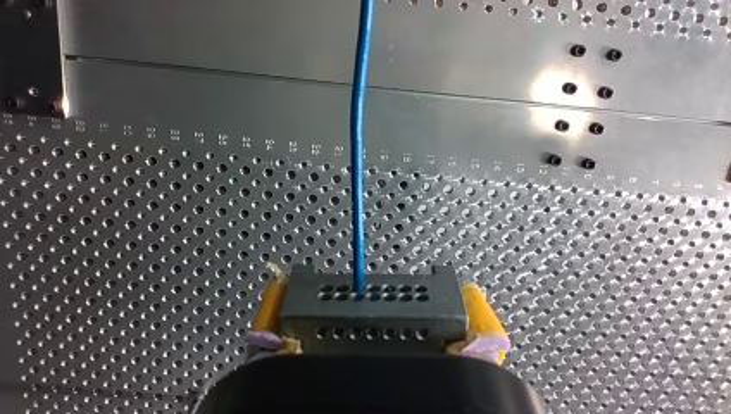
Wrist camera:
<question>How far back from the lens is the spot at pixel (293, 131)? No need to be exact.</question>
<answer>0.44 metres</answer>
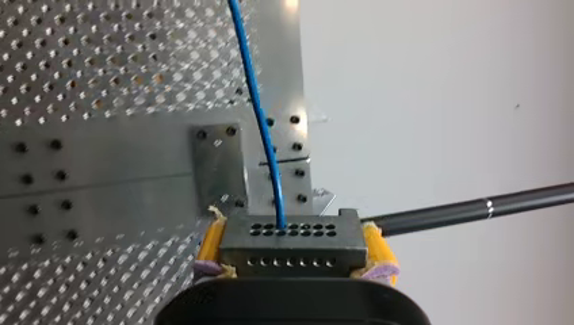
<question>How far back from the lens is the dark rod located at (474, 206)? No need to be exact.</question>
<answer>0.56 metres</answer>
